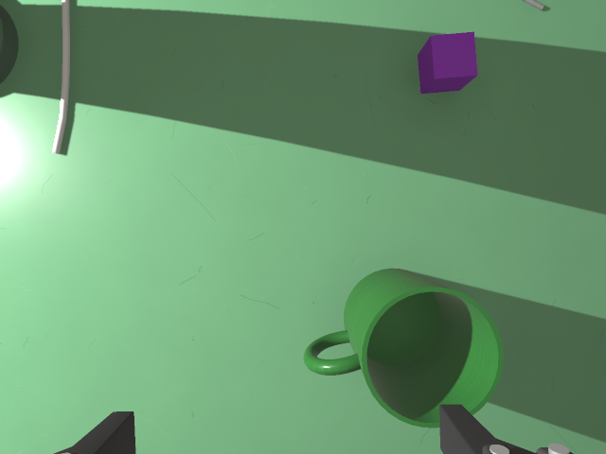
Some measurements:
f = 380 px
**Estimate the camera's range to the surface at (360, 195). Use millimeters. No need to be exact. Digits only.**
328

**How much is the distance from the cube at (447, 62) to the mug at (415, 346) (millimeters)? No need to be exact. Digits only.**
232

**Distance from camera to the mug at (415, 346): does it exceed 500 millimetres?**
Nope

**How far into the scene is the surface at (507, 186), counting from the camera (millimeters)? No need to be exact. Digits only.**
329

